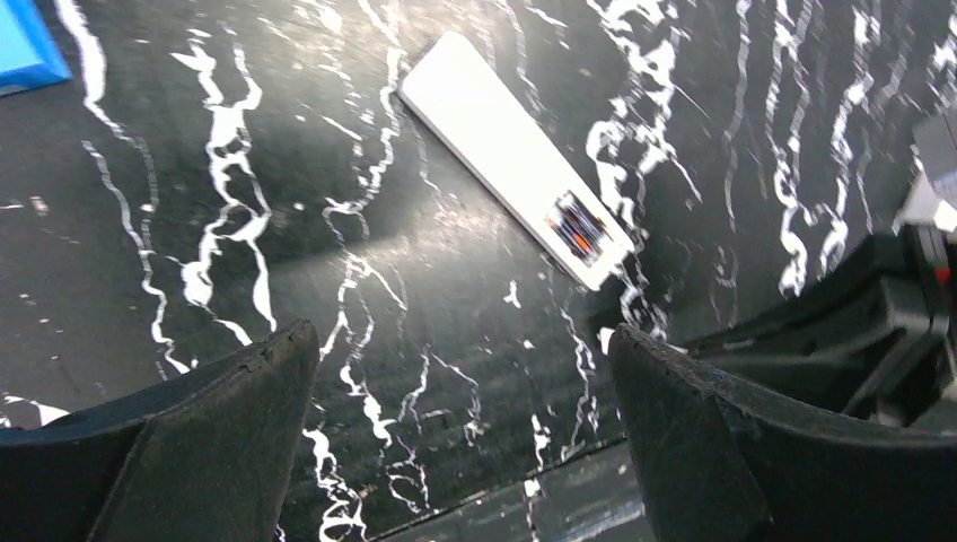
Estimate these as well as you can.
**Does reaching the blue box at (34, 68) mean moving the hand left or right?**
left

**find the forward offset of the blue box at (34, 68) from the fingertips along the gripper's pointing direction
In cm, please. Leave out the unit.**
7.9

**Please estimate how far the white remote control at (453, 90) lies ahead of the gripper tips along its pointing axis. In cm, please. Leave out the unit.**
11.6

